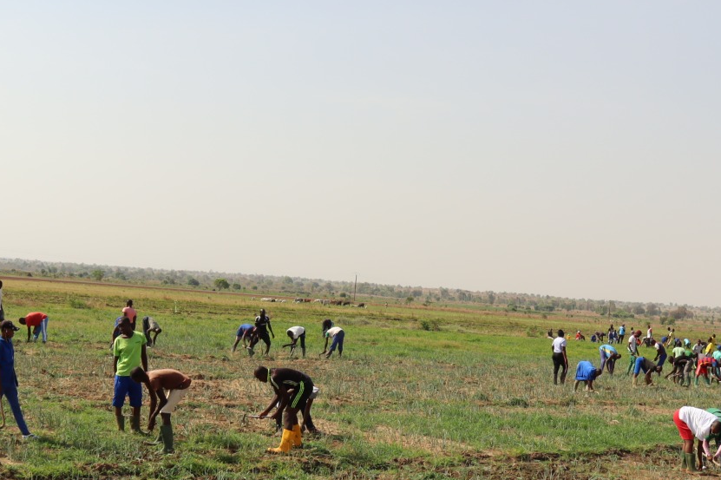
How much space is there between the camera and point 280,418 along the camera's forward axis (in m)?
13.3

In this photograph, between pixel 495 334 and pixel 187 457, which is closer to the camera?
pixel 187 457

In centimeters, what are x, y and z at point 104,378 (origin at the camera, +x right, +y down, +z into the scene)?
(-623, 340, 2007)

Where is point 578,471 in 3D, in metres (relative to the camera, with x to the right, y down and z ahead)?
(3.58, 3.81, 13.33)

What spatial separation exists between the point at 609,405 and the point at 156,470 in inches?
558

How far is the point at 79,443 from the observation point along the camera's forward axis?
12.5m

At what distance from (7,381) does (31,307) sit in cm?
3757

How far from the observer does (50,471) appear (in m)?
10.8

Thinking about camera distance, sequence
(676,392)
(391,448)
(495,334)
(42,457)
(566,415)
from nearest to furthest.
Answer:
(42,457)
(391,448)
(566,415)
(676,392)
(495,334)

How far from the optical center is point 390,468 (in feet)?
40.7

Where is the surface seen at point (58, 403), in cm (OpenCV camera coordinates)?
(-590, 320, 1607)

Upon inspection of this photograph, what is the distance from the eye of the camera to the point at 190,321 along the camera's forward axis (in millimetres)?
45269

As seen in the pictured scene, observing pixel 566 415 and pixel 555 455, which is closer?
pixel 555 455

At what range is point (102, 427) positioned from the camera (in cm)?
1383

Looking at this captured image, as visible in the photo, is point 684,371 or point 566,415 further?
point 684,371

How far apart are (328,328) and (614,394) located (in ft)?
33.8

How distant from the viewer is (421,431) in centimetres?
1576

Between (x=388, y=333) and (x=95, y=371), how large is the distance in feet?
96.6

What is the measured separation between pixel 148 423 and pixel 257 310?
50937 millimetres

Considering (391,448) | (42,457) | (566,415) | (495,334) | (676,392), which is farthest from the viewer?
(495,334)

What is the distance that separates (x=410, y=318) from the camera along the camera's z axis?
70.2 metres

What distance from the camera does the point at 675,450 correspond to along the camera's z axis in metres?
15.7

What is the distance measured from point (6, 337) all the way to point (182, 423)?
3553 millimetres
